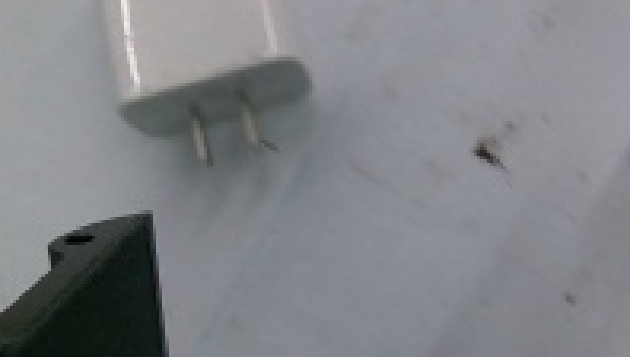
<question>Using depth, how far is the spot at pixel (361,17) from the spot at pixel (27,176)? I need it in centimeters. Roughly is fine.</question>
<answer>Approximately 10 cm.</answer>
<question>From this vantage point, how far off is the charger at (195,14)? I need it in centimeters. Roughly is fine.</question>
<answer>It's about 17 cm away.</answer>
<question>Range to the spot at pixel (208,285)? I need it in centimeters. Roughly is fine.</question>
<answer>18 cm from the camera.</answer>
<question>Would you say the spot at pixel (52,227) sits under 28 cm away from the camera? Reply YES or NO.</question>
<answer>YES</answer>
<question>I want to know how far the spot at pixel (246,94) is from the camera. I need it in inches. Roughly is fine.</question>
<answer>Close to 7 in.</answer>
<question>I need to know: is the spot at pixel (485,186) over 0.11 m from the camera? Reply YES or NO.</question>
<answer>YES</answer>
